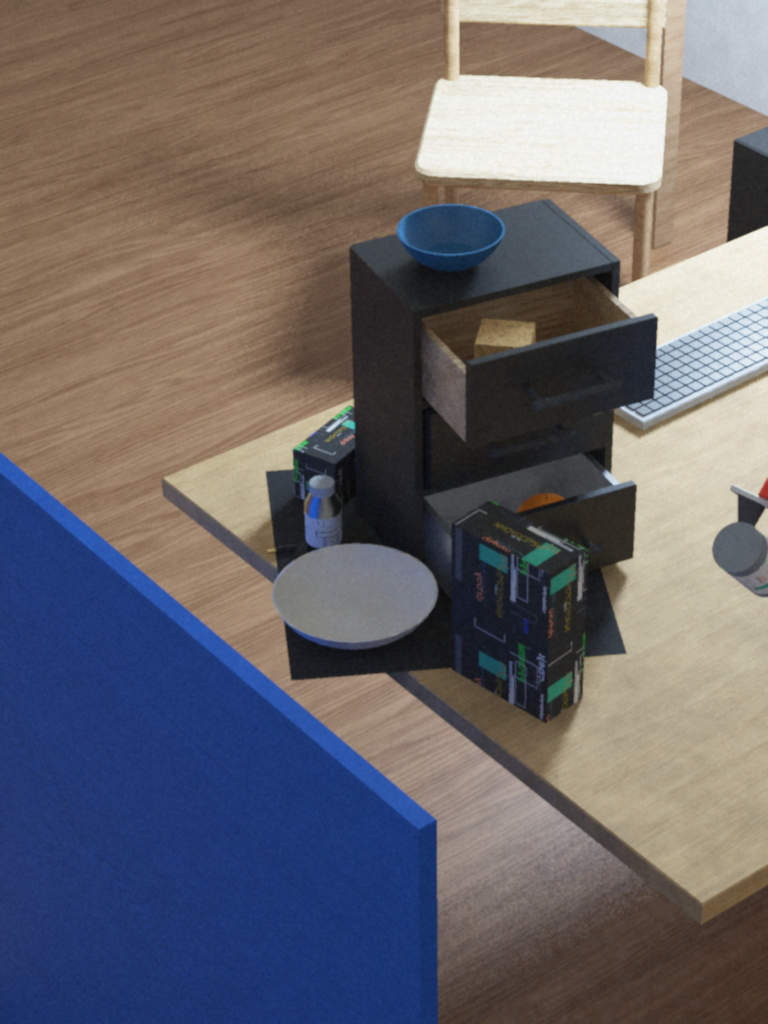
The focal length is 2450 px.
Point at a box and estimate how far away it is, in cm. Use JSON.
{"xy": [518, 610], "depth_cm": 266.1}
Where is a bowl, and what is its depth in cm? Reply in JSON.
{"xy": [354, 595], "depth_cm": 290.9}
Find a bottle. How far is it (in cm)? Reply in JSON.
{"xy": [322, 514], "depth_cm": 294.2}
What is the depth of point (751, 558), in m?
2.256
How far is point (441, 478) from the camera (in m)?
2.851
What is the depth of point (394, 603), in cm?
289.3
